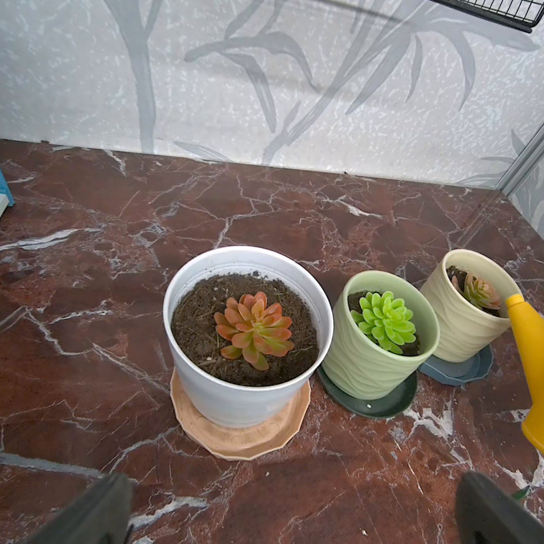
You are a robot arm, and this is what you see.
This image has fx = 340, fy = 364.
To bring the tool in line with the succulent pot @ (x=364, y=369), nudge it right.
To reach the white pot @ (x=237, y=406), the hand has to go left.
The approach-axis offset between the TCP and the white pot @ (x=237, y=406) is 11.9 cm.
Counting only the direction the gripper points, the succulent pot @ (x=364, y=369) is ahead of the jaw tips by 20.0 cm.
